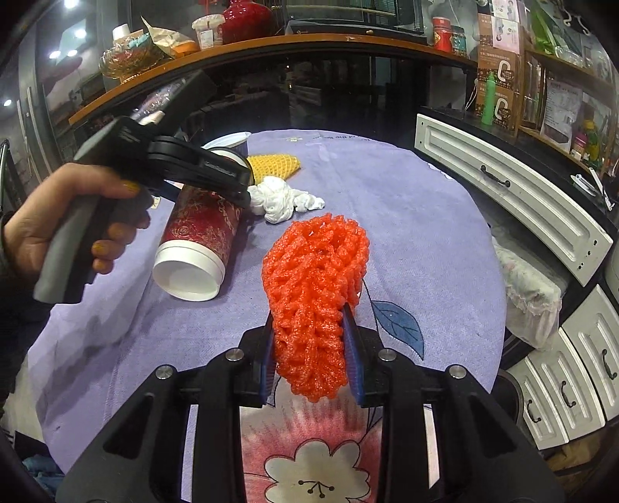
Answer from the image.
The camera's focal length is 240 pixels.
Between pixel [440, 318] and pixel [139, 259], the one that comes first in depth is pixel [440, 318].
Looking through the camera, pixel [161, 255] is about 16.1 centimetres away.
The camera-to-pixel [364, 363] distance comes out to 7.4 centimetres.
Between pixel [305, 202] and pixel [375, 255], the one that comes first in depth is pixel [375, 255].
